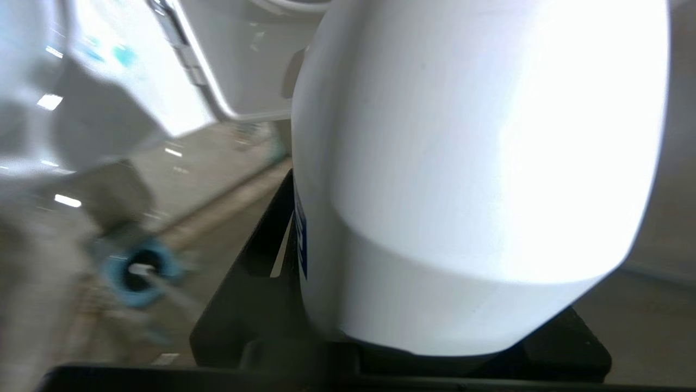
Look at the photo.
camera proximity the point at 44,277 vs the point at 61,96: The point at 61,96.
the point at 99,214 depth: 28 inches.
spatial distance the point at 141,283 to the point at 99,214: 7 inches.
